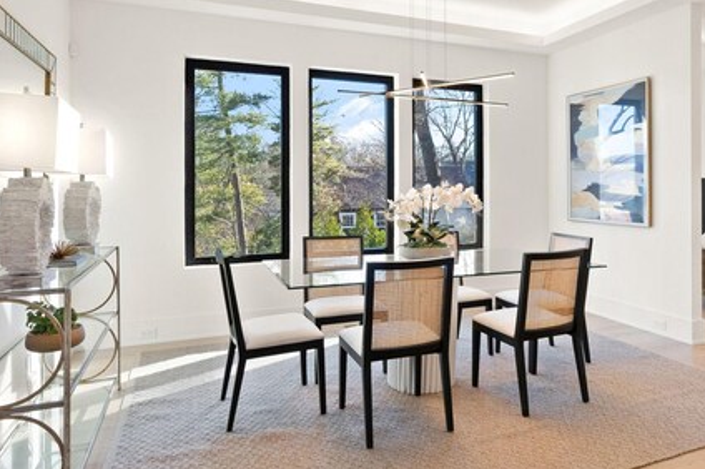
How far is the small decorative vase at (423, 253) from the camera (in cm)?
334.0
